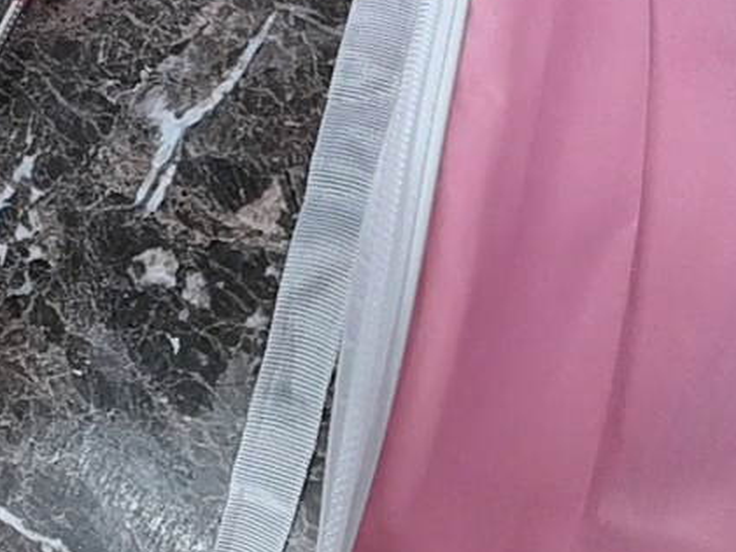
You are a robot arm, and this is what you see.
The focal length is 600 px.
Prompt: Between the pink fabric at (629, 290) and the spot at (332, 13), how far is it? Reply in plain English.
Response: It's about 111 millimeters.

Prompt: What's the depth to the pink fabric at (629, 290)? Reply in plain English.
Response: I'd estimate 141 millimeters.

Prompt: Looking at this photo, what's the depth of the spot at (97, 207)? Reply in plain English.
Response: Maybe 171 millimeters.

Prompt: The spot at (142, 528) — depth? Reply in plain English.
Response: Roughly 156 millimeters.

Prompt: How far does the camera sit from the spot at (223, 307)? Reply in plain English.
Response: Somewhere near 159 millimeters.

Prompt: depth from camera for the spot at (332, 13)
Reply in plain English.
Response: About 164 millimeters.

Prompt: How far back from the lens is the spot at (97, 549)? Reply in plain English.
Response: Estimated at 158 millimeters.

